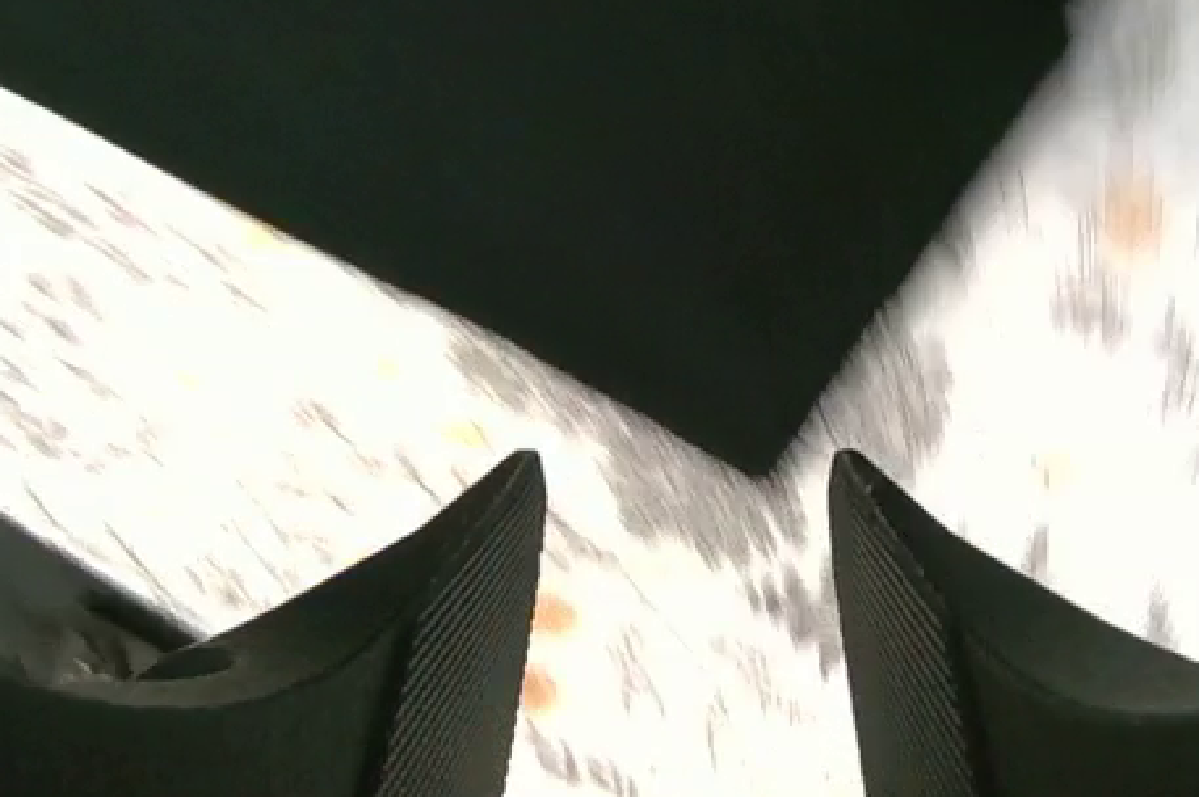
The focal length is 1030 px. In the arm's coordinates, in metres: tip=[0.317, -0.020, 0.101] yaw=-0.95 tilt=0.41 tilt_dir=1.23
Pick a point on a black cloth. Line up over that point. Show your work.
Black cloth: at (620, 24)
Going straight down, the gripper lands at: (796, 208)
Error right in the picture ≈ -0.040 m
Error up in the picture ≈ 0.038 m
Picture right, in the arm's axes = (cos(yaw), sin(yaw)) = (cos(-0.95), sin(-0.95)) = (0.582, -0.813)
Picture up, in the arm's axes = (-sin(yaw), cos(yaw)) = (0.813, 0.582)
Move = error right × picture right + error up × picture up = -0.040 × (0.582, -0.813) + 0.038 × (0.813, 0.582) = (0.008, 0.055) m
Target = tip + move = (0.317, -0.020) + (0.008, 0.055) = (0.325, 0.035) m
Length of the move = √(0.008² + 0.055²) = 0.056 m
Already lined up (within 0.02 m)? 0.056 ≥ 0.02, so no
